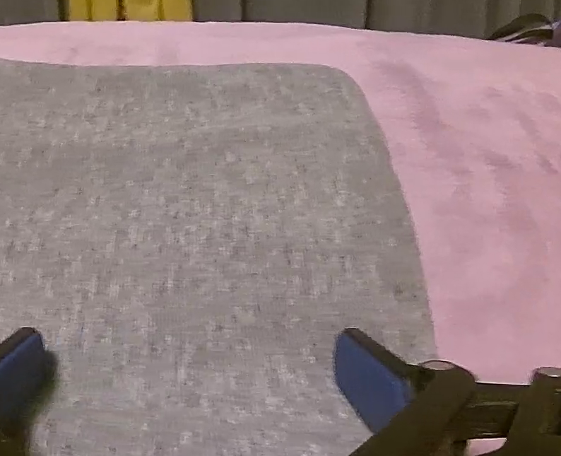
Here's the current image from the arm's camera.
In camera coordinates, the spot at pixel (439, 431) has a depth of 7.8 centimeters.
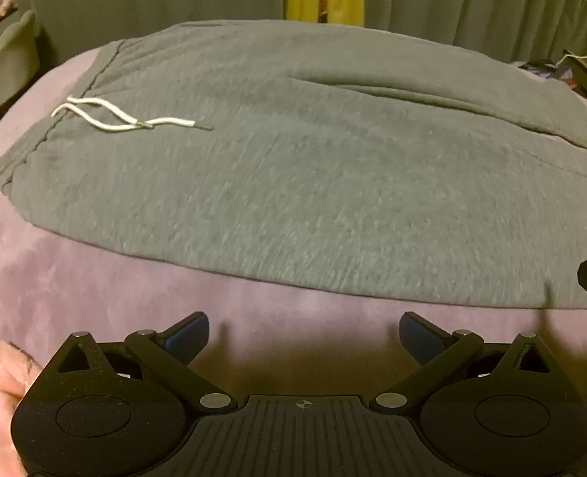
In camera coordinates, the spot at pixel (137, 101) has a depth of 28.8 centimeters.
